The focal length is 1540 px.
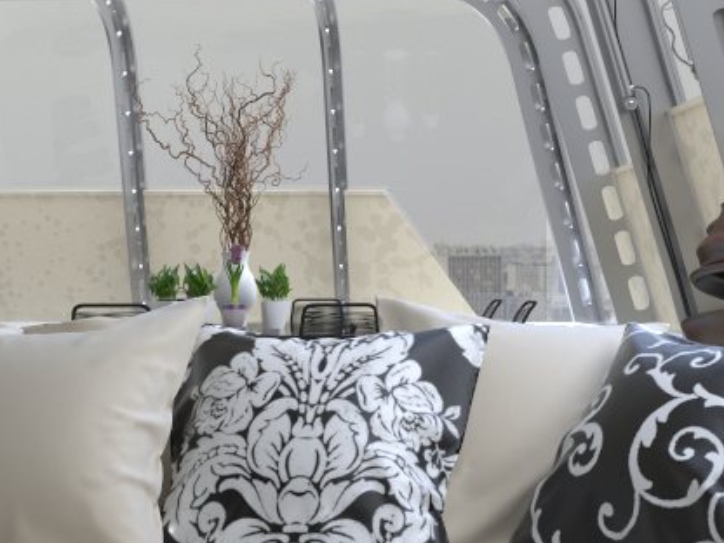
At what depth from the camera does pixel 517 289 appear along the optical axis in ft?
38.3

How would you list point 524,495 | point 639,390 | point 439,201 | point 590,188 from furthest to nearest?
point 439,201
point 590,188
point 524,495
point 639,390

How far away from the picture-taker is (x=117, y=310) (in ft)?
40.1

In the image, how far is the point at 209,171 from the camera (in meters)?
11.9

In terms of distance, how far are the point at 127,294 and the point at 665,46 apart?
5.59 m

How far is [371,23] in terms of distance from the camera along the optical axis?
11.3 meters

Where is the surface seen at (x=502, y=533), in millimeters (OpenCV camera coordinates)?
(255, 474, 2804)

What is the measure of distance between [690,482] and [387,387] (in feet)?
1.91

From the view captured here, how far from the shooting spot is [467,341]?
287 centimetres

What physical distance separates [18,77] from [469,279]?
372cm

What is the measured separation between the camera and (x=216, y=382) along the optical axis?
2818 millimetres

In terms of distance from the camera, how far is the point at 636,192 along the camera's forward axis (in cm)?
918

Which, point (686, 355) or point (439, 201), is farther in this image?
point (439, 201)

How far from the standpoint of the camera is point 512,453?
280 cm

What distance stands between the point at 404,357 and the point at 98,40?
9.35 m

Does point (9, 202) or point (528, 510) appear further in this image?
point (9, 202)

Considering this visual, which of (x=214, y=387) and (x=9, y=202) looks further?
(x=9, y=202)

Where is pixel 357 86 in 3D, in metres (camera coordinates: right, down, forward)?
(-0.03, -1.38, 11.48)

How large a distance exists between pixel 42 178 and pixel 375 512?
32.5 ft

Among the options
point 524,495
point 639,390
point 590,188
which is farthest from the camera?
point 590,188

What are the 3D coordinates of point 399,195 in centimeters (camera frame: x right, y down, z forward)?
(29, -57, 1165)

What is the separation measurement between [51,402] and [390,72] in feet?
29.2

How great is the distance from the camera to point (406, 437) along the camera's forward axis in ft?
8.85
